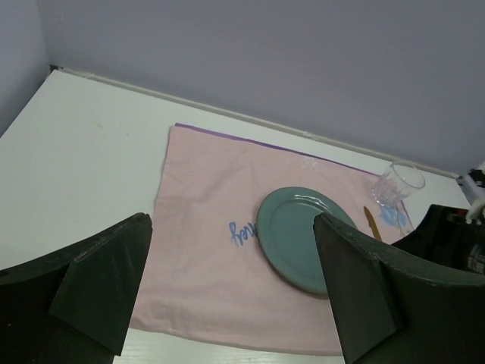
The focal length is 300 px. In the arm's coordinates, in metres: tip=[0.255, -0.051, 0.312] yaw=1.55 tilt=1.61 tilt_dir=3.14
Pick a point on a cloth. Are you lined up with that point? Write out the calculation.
Cloth: at (204, 265)
Spot straight below the gripper: (163, 353)
Gap right in the picture ≈ 0.040 m
Gap up in the picture ≈ 0.121 m
Picture right, in the arm's axes = (cos(yaw), sin(yaw)) = (cos(1.55), sin(1.55)) = (0.021, 1.000)
Picture up, in the arm's axes = (-sin(yaw), cos(yaw)) = (-1.000, 0.021)
Move = gap right · picture right + gap up · picture up = 0.040 · (0.021, 1.000) + 0.121 · (-1.000, 0.021) = (-0.120, 0.043) m
New position = tip + move = (0.255, -0.051) + (-0.120, 0.043) = (0.135, -0.008) m
Distance to move = √((-0.120)² + 0.043²) = 0.127 m
Lined up (within 0.02 m)? 0.127 ≥ 0.02, so no
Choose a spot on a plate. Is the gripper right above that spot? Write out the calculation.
Plate: at (303, 239)
Spot straight below the gripper: (163, 353)
Gap right in the picture ≈ 0.216 m
Gap up in the picture ≈ 0.199 m
Picture right, in the arm's axes = (cos(yaw), sin(yaw)) = (cos(1.55), sin(1.55)) = (0.021, 1.000)
Picture up, in the arm's axes = (-sin(yaw), cos(yaw)) = (-1.000, 0.021)
Move = gap right · picture right + gap up · picture up = 0.216 · (0.021, 1.000) + 0.199 · (-1.000, 0.021) = (-0.194, 0.220) m
New position = tip + move = (0.255, -0.051) + (-0.194, 0.220) = (0.061, 0.169) m
Distance to move = √((-0.194)² + 0.220²) = 0.293 m
Lined up (within 0.02 m)? 0.293 ≥ 0.02, so no
